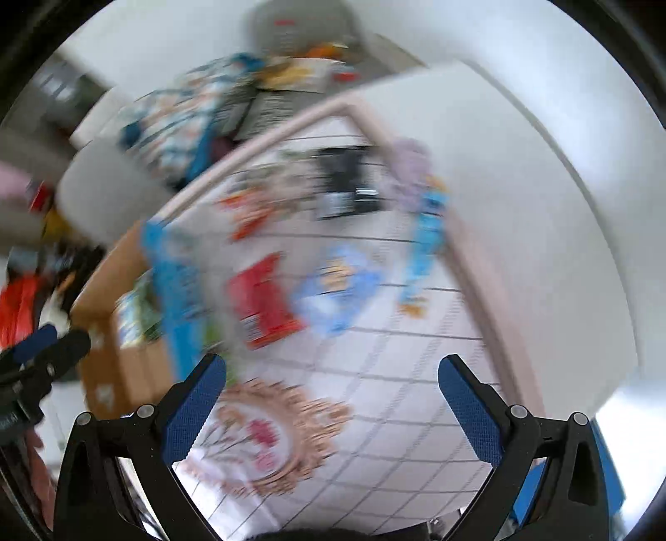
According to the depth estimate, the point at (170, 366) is 14.0 in from the camera.
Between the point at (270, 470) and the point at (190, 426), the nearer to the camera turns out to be the point at (190, 426).
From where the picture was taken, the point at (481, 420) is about 2.6 in away.
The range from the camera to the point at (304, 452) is 11.8 in.
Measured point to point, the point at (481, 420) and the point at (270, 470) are 14.3 in apart.
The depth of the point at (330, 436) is 11.6 in.
